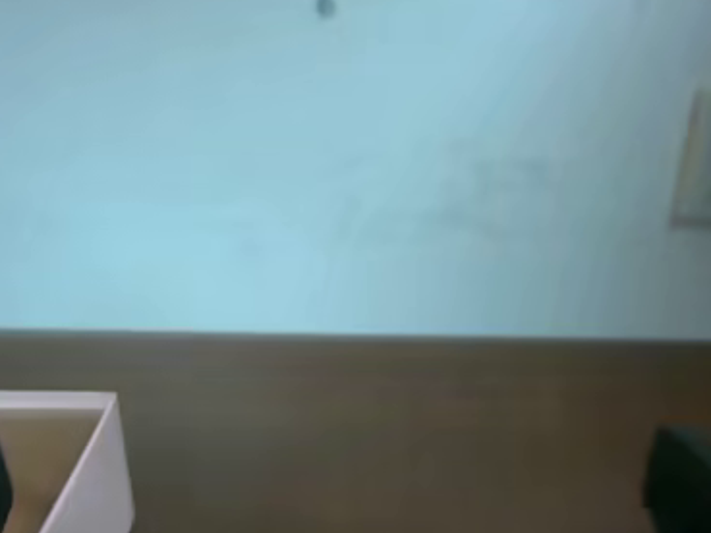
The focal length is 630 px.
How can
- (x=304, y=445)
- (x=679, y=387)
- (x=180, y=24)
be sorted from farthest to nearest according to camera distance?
(x=679, y=387), (x=180, y=24), (x=304, y=445)

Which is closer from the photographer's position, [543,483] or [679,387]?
[543,483]

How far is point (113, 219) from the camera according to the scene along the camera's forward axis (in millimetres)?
629

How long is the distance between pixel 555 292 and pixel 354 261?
0.210 metres

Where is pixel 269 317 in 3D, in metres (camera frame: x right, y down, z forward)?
(-0.094, 0.055, 0.677)

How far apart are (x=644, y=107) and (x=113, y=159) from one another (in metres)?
0.507

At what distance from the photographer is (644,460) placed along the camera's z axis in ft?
1.657

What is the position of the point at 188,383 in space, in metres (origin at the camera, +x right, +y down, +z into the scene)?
(-0.158, 0.109, 0.584)

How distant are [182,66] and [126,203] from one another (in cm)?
15.2

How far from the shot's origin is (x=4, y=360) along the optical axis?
612 millimetres

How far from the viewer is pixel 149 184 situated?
61.6cm

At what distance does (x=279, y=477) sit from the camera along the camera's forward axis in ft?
1.561

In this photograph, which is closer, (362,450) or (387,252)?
(362,450)

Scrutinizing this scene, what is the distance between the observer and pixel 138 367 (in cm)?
60.6

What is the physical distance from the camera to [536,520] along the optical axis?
446mm

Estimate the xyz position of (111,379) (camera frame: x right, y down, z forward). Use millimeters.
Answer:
(-234, 108, 588)

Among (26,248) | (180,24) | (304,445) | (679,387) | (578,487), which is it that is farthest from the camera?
(26,248)

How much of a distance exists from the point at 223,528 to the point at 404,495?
0.131 meters

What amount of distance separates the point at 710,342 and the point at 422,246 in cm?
31.4

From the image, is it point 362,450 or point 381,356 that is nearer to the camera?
point 362,450

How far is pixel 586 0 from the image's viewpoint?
546 millimetres

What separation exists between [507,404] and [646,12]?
36.3cm

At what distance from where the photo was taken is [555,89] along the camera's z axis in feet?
1.899
